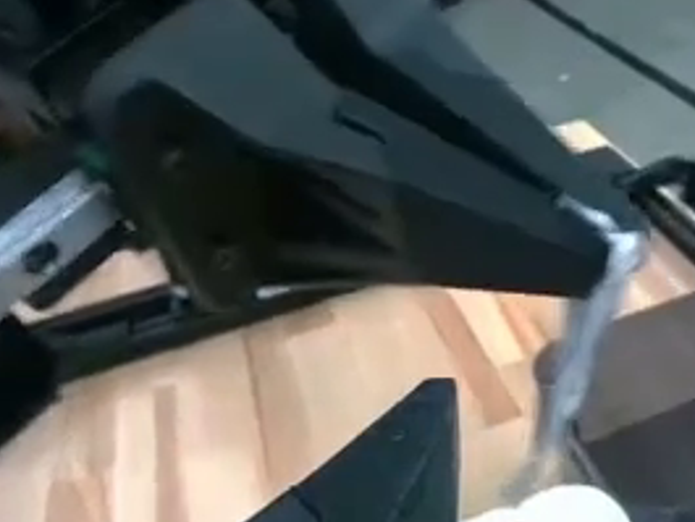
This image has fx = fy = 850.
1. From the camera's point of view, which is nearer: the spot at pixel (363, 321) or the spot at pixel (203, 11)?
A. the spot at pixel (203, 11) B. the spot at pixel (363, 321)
A
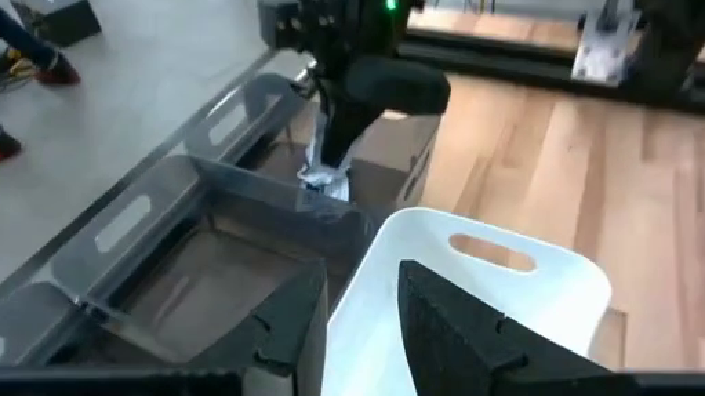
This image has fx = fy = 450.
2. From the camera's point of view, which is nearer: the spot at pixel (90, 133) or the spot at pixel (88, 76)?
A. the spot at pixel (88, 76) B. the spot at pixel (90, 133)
B
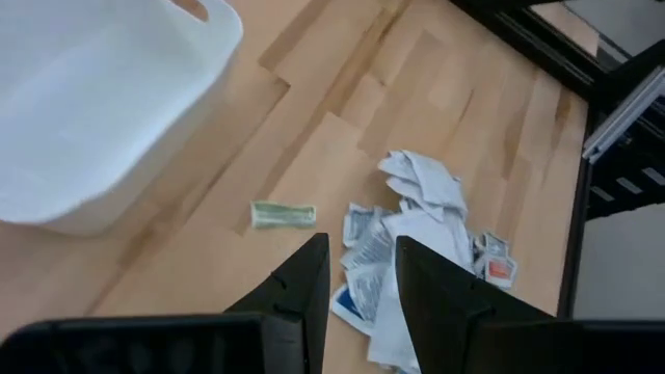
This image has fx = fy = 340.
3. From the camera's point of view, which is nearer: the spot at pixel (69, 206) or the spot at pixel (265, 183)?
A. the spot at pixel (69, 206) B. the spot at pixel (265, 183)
A
